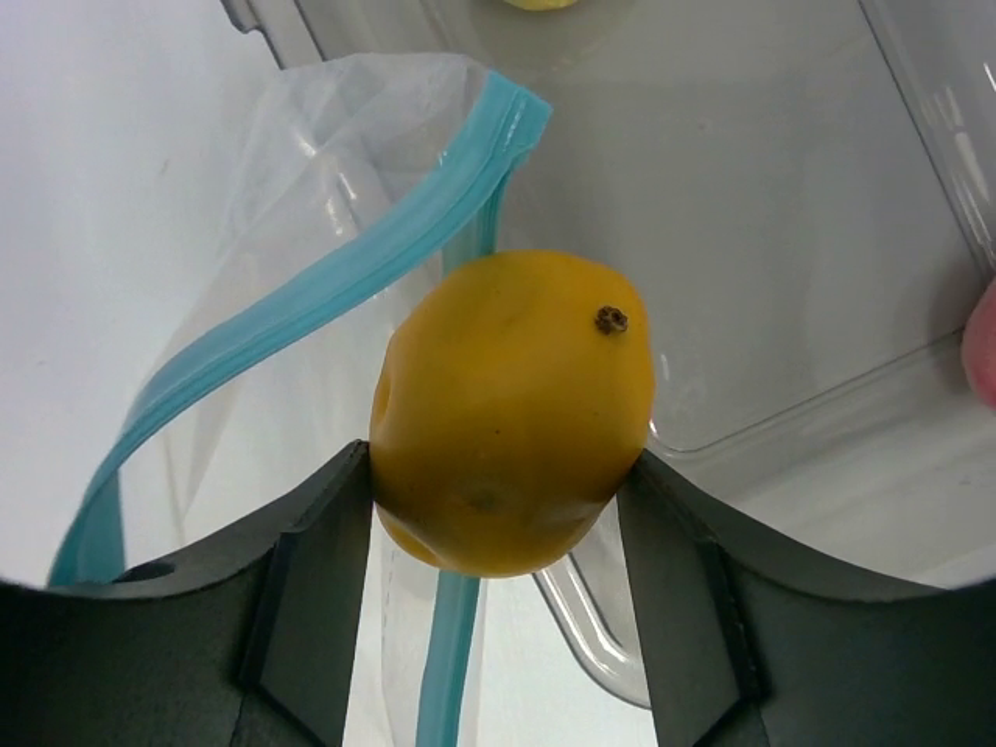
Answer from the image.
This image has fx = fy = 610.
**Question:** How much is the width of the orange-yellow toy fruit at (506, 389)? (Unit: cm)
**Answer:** 5.5

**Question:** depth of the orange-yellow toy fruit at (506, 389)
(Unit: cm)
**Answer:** 11.0

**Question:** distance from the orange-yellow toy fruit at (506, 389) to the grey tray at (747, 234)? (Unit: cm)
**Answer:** 23.2

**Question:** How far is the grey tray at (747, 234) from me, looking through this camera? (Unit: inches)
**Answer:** 11.6

